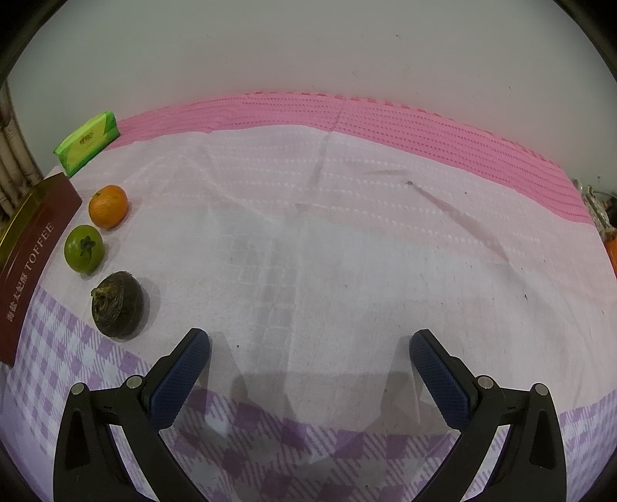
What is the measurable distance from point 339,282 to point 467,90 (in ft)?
1.24

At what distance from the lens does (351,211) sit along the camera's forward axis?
0.16 meters

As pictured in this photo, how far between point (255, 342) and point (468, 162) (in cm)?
28.3

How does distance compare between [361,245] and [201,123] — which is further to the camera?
[201,123]

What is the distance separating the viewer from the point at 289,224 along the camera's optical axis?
15.3 cm

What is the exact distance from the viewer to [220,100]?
1.030 feet

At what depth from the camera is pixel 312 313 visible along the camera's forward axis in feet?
0.39

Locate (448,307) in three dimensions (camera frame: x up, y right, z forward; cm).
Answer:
(-2.7, 8.1, 12.0)

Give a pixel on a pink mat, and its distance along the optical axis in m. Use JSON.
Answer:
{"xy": [424, 120], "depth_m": 0.267}

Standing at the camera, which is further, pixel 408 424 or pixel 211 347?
pixel 211 347

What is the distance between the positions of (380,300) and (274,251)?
0.220 ft

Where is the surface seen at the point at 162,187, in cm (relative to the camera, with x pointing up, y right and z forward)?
(6.9, -13.7, 18.4)

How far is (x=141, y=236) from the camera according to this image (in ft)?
0.50

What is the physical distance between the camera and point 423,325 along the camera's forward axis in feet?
0.38

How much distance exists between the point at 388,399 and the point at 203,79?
0.50 metres

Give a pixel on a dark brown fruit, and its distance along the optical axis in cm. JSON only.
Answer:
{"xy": [117, 304], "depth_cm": 9.7}

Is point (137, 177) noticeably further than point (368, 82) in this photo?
No

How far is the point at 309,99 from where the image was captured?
29.6 cm

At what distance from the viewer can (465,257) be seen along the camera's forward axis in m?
0.14

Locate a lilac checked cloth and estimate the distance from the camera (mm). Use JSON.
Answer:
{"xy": [347, 251], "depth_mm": 141}

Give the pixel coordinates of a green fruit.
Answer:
(84, 248)
